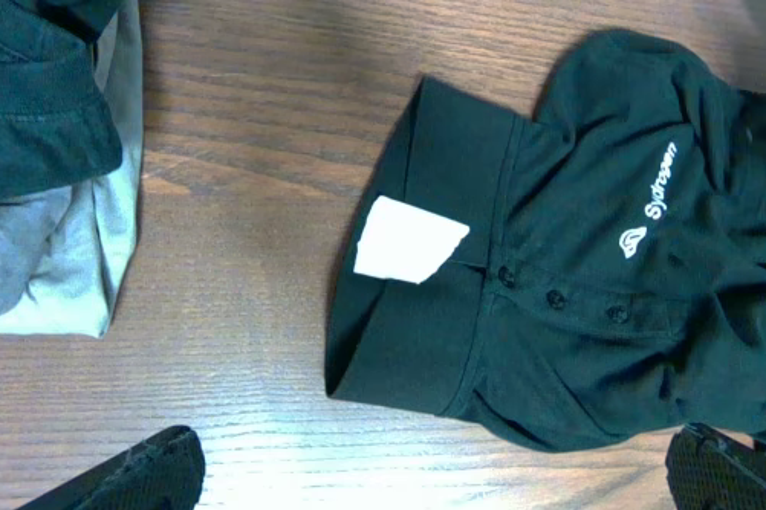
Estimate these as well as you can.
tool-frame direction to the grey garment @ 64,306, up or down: down
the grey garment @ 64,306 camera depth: 9.1 inches
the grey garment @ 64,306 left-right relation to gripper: left
